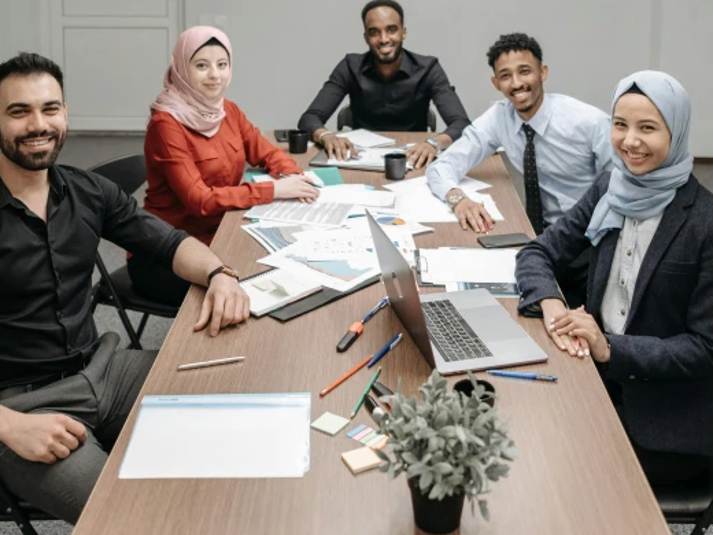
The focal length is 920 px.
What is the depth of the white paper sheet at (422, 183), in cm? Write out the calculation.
Endpoints: (383, 186), (490, 186)
Real size ≈ 36.2 cm
Size in the image = 490 − 383 = 107 px
Distance = focal length × real size / size in the image = 920 × 36.2 / 107 = 311.3 cm
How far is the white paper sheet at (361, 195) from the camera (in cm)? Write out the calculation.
Endpoints: (319, 190), (395, 198)
Real size ≈ 24.3 cm
Size in the image = √((395 − 319)² + (198 − 190)²) = 76 px
Distance = focal length × real size / size in the image = 920 × 24.3 / 76 = 294.2 cm
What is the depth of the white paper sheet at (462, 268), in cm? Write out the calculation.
Endpoints: (417, 266), (515, 264)
Real size ≈ 24.3 cm
Size in the image = √((515 − 417)² + (266 − 264)²) = 98 px
Distance = focal length × real size / size in the image = 920 × 24.3 / 98 = 228.1 cm
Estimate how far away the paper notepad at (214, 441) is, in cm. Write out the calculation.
Endpoints: (129, 437), (310, 437)
Real size ≈ 29.9 cm
Size in the image = 310 − 129 = 181 px
Distance = focal length × real size / size in the image = 920 × 29.9 / 181 = 152.0 cm
